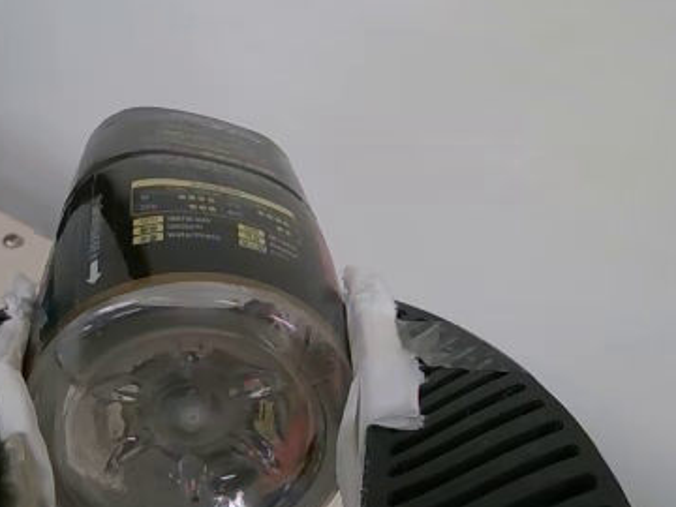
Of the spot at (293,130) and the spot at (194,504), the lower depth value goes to the spot at (194,504).
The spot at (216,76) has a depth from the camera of 0.445 m.
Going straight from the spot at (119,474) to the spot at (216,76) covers 0.365 m.
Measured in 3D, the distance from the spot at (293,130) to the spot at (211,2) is 0.085 m.
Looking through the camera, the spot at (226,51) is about 0.436 m away.
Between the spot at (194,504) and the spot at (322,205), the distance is 0.349 m.
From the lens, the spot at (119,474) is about 0.110 m away.
